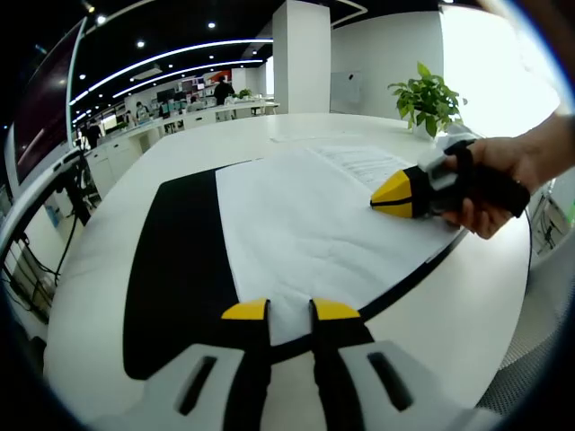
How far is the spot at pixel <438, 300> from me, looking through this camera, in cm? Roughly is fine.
11 cm

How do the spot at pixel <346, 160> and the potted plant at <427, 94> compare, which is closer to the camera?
the spot at pixel <346, 160>

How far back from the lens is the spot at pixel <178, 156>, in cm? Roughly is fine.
42 cm

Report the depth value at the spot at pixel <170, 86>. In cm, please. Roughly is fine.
433 cm

